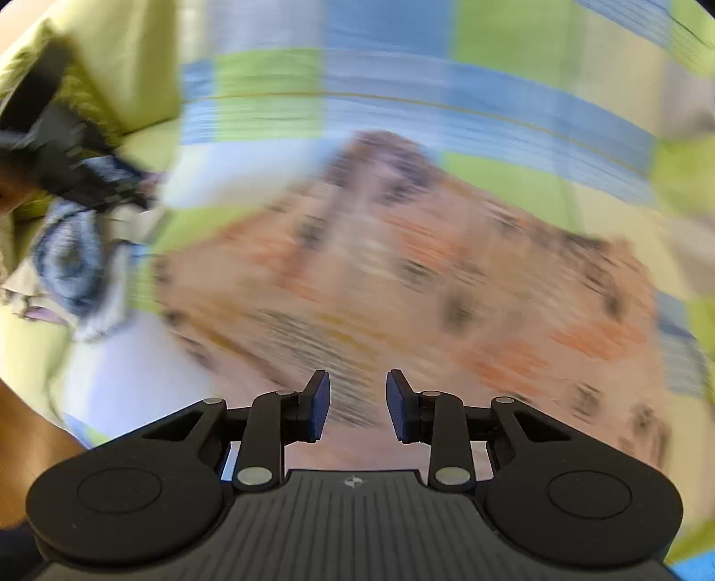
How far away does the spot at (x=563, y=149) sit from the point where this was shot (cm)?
35.5
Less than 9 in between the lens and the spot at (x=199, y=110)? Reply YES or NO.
NO
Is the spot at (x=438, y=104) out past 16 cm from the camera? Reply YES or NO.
YES
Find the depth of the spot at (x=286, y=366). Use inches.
8.7
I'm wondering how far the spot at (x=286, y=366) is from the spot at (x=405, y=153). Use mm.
255
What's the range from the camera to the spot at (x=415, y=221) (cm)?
29.2
